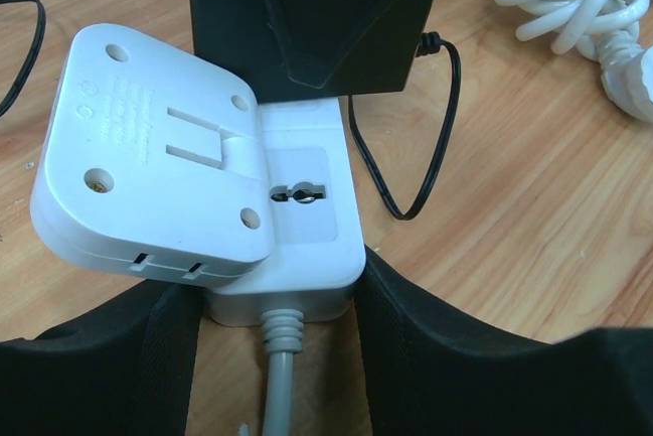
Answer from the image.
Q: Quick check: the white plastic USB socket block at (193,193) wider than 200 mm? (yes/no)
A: no
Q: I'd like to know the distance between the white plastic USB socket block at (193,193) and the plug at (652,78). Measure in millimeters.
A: 197
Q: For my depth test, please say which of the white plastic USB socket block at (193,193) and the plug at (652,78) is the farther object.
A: plug
